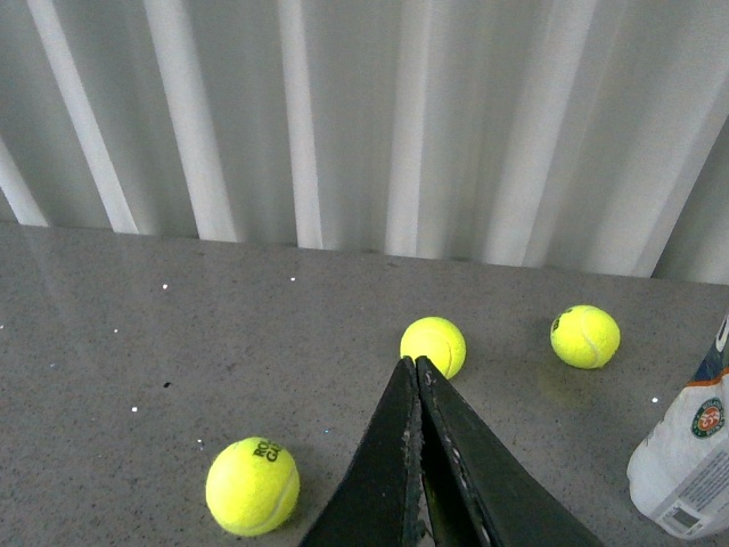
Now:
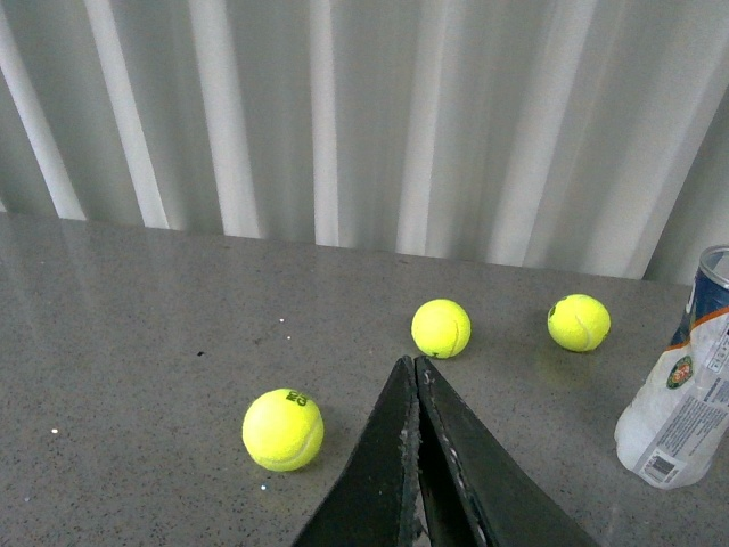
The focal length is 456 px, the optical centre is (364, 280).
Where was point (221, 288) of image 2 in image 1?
[193, 304]
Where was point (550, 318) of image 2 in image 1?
[554, 332]
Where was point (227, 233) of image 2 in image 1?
[202, 236]
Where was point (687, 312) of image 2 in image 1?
[718, 349]
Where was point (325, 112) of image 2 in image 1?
[300, 104]
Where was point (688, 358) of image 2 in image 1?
[717, 401]
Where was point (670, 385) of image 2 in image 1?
[696, 433]
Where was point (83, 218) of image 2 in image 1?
[45, 224]
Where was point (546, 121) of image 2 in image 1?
[547, 109]
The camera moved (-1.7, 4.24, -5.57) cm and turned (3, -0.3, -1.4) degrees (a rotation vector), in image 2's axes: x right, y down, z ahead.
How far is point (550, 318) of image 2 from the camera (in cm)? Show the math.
Match in image 1: (554, 332)
Lens distortion: small
Corrected for the turn = (554, 332) rotated by (-3, 0.3, 1.4) degrees = (557, 361)
Shift in y = 361 - 318 = 43 px
Pixels from centre = 361 - 280 = 81 px
Depth = (focal length × move down - pixels from centre × move ahead) / shift = (456 × 4.24 - 81 × (-5.57)) / 43 = (1933.44 - (-451.17)) / 43 = 2384.61 / 43 = 55.5 cm
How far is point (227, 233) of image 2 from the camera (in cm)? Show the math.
Match in image 1: (202, 236)
Lens distortion: small
Corrected for the turn = (202, 236) rotated by (-3, 0.3, 1.4) degrees = (206, 256)
Shift in y = 256 - 233 = 23 px
Pixels from centre = 256 - 280 = -24 px
Depth = (focal length × move down - pixels from centre × move ahead) / shift = (456 × 4.24 - (-24) × (-5.57)) / 23 = (1933.44 - 133.68) / 23 = 1799.76 / 23 = 78.3 cm
